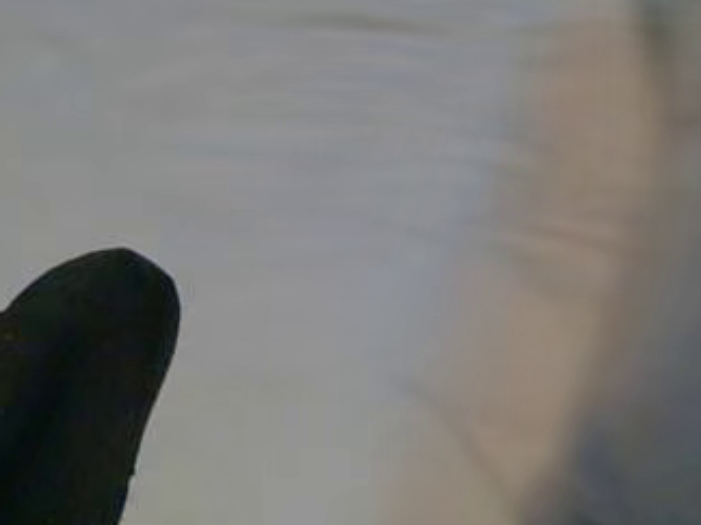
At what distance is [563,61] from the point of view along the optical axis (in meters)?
0.52

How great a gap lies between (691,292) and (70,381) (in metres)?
0.18

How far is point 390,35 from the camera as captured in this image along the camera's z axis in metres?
0.58

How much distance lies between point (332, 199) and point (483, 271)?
0.10 metres

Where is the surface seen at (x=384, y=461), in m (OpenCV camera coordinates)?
(0.013, 0.074, 0.332)

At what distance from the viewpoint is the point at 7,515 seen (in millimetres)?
64

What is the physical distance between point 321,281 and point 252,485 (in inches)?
4.36

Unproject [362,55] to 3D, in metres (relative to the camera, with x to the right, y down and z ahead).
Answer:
(0.008, -0.135, 0.571)

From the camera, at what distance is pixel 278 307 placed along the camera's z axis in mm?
404

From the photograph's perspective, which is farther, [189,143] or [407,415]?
[189,143]

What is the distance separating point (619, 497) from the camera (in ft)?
0.69

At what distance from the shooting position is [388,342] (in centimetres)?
37.7

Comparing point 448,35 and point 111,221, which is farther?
point 448,35

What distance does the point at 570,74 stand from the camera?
509 mm

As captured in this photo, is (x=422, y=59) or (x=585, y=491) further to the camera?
(x=422, y=59)

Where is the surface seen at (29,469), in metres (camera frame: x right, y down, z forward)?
(-0.024, 0.015, 0.067)

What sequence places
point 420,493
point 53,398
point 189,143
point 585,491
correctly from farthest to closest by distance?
point 189,143 > point 420,493 > point 585,491 > point 53,398

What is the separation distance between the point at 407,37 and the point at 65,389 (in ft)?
1.75

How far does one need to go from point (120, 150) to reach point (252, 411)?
236 mm

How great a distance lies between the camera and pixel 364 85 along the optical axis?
0.54m

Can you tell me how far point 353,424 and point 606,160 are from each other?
198 millimetres

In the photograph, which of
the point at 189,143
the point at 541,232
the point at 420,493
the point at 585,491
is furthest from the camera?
the point at 189,143

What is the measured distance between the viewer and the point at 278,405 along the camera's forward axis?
0.36 metres
